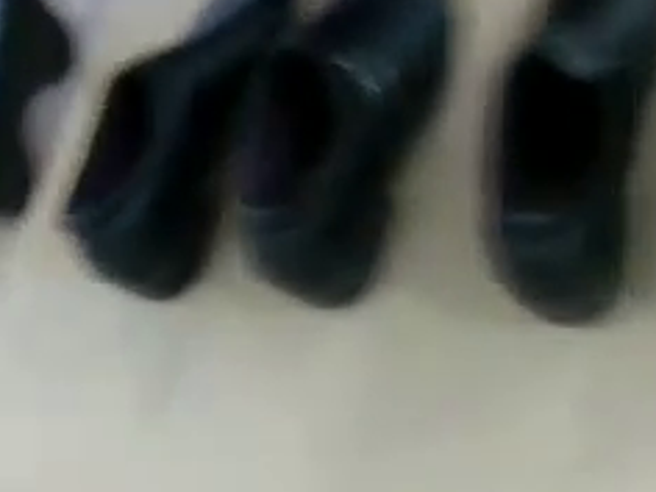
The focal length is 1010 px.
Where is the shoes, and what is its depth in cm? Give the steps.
Location: (576, 109)
Edge pixels: (505, 95), (641, 122)
Span in pixels = √((641 - 505)² + (122 - 95)²) = 139 px
True span ≈ 6.9 cm
Depth = focal length × true span / span in pixels = 1010 × 6.9 / 139 = 50.1 cm
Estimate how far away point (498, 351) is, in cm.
54.2
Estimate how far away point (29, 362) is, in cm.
69.3
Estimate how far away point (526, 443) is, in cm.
52.0
